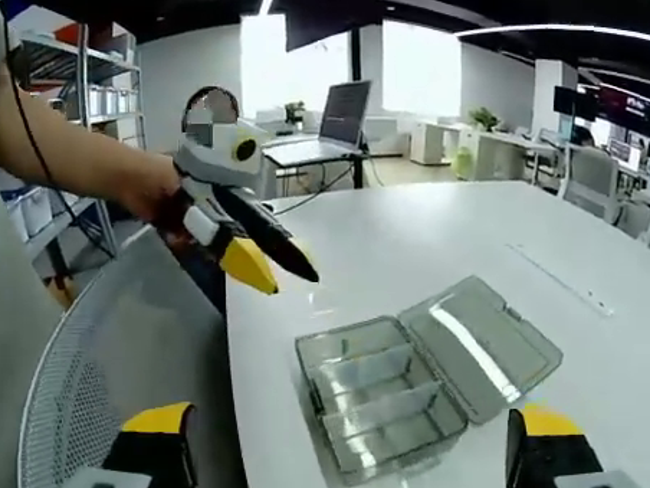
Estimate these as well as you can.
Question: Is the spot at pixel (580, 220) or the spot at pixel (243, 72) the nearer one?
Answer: the spot at pixel (580, 220)

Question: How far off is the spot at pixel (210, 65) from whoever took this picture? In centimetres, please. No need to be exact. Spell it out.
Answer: three hundred thirty-two centimetres

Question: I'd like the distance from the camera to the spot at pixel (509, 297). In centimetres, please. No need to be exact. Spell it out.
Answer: forty-two centimetres

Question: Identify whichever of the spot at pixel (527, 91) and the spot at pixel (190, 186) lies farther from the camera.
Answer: the spot at pixel (527, 91)

